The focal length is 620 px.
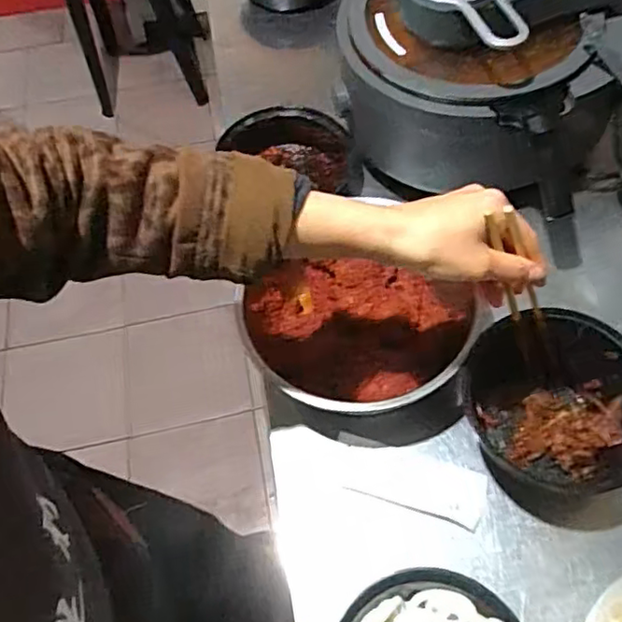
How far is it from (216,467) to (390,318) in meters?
1.006

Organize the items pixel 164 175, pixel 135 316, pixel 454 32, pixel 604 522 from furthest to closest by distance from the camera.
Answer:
pixel 135 316 → pixel 454 32 → pixel 604 522 → pixel 164 175

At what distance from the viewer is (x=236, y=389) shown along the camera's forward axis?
1.580m

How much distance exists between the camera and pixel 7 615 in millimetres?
220

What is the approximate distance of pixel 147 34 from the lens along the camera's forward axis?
2.135m

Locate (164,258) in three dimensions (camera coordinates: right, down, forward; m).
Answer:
(-0.093, -0.035, 0.408)

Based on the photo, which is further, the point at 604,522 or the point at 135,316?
the point at 135,316

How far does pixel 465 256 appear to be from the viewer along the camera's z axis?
427mm

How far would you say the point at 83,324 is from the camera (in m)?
1.702

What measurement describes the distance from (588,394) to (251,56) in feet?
6.198

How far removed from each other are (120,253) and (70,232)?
0.132ft

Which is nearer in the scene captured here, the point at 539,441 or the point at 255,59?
the point at 539,441

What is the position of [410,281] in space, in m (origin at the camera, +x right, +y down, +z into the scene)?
(0.110, -0.034, 0.678)

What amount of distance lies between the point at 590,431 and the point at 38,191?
1.648 feet

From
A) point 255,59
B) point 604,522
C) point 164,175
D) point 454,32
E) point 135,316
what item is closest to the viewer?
point 164,175

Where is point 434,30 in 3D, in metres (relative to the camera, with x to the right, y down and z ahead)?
(0.131, -0.296, 0.639)

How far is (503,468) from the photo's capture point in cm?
59.9

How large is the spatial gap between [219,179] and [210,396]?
49.83 inches

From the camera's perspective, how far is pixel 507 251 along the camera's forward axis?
45.0cm

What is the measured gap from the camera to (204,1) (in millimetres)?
1985

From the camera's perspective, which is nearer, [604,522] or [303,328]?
[604,522]

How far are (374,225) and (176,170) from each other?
0.440ft

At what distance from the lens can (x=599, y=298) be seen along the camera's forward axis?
2.283 ft
